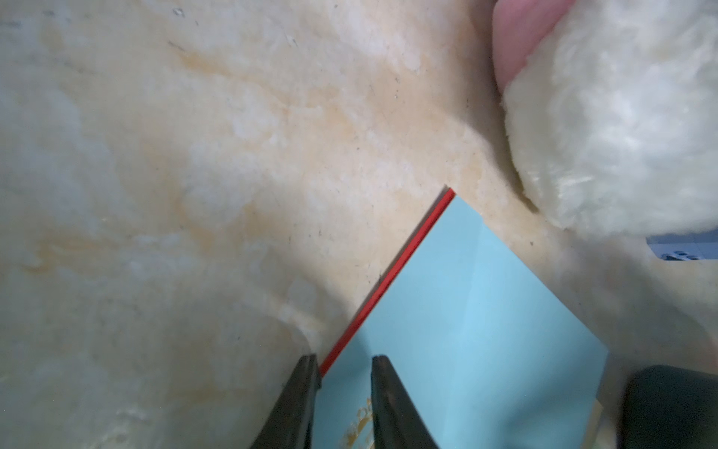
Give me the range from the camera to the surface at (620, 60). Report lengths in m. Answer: 0.078 m
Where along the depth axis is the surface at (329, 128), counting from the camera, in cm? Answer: 11.0 cm
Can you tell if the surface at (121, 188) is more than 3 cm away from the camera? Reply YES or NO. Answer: YES
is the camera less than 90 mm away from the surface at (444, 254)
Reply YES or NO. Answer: NO
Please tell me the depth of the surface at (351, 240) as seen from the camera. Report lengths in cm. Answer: 10.9 cm
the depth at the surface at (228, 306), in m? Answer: 0.088 m
